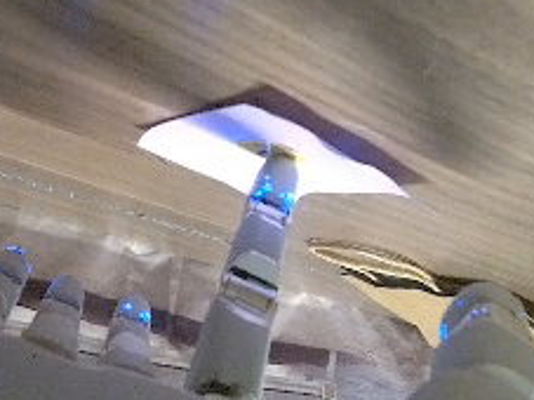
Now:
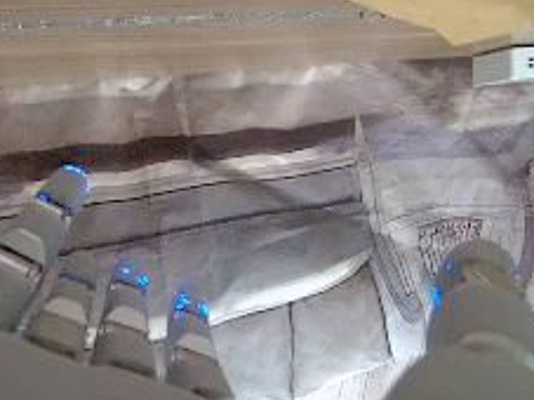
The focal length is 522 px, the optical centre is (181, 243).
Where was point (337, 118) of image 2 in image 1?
[314, 346]
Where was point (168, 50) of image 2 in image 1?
[177, 241]
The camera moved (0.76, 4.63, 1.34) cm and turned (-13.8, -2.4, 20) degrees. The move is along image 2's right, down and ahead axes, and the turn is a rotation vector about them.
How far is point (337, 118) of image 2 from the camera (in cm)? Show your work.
Same point in image 1: (314, 346)
Lens distortion: small, but non-square pixels can throw off triangulation
Depth by eye ≈ 80.6 cm
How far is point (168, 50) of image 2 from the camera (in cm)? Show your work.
Same point in image 1: (177, 241)
Lens distortion: small, but non-square pixels can throw off triangulation
Depth by eye ≈ 52.8 cm
